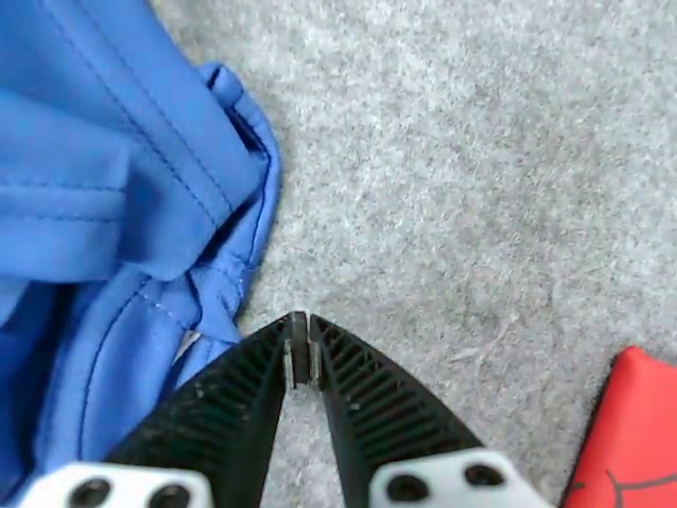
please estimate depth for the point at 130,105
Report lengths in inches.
4.5 inches

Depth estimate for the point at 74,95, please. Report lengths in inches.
4.4 inches

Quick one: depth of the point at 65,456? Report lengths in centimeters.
13.2 centimeters

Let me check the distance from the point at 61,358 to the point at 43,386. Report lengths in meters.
0.009 meters

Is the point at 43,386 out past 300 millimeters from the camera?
no

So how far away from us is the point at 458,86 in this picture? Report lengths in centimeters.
15.3 centimeters

